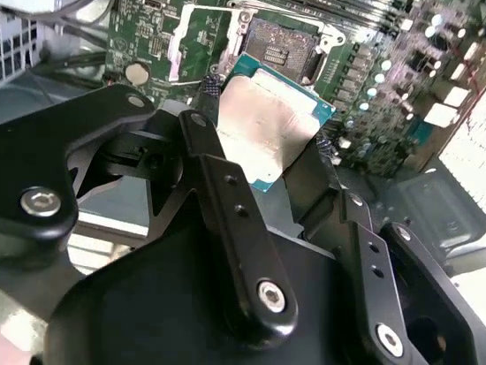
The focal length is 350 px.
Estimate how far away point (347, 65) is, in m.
0.306
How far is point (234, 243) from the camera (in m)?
0.069
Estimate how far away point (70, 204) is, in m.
0.065
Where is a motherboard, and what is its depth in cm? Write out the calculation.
Position in the image: (372, 24)
Edge pixels: (107, 58), (483, 58)
Apparent size = 483 - 107 = 376 px
Actual size: about 31.7 cm
Depth = focal length * actual size / apparent size = 350 * 31.7 / 376 = 29.5 cm
